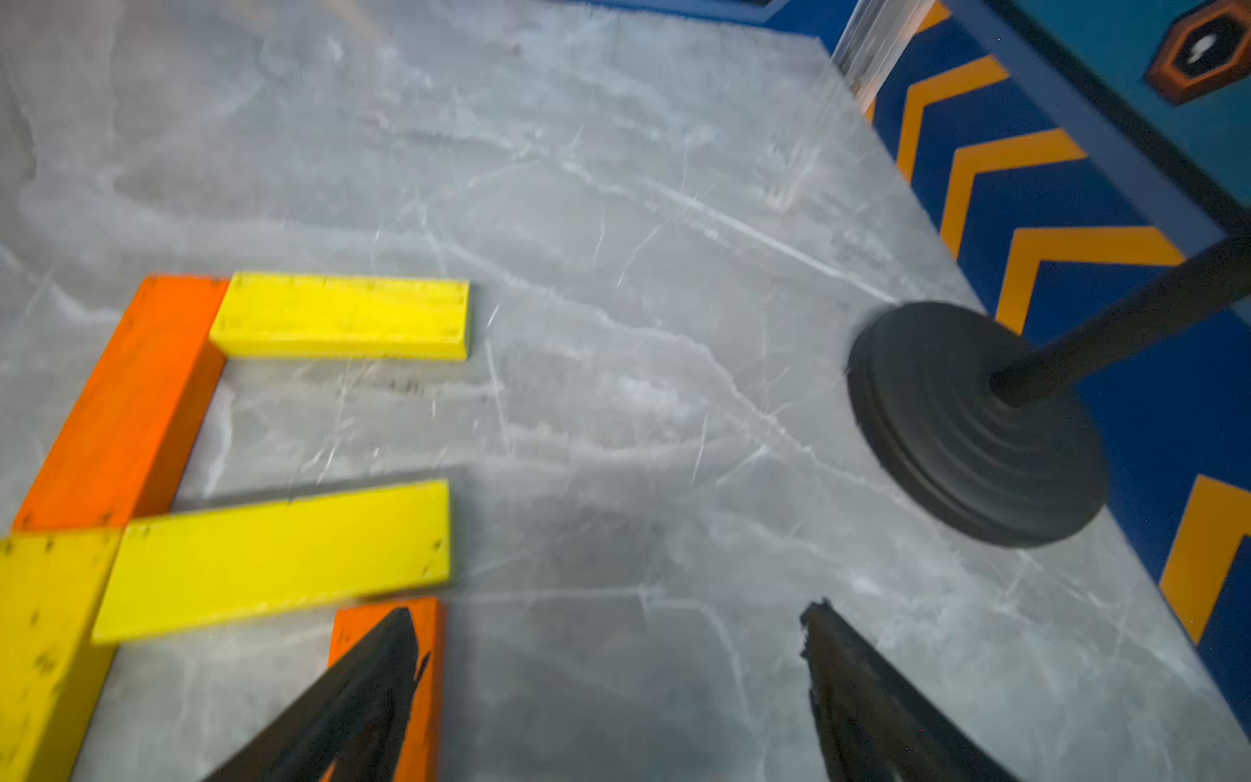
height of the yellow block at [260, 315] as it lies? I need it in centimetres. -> It's 1.5 cm tall.
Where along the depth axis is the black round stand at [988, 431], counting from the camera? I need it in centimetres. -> 18.8 cm from the camera.
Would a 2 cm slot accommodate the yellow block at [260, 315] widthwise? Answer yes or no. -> No
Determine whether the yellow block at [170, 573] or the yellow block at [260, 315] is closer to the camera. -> It's the yellow block at [170, 573].
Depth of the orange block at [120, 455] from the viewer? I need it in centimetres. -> The orange block at [120, 455] sits about 13.7 cm away.
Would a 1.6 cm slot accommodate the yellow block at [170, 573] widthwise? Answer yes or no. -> No
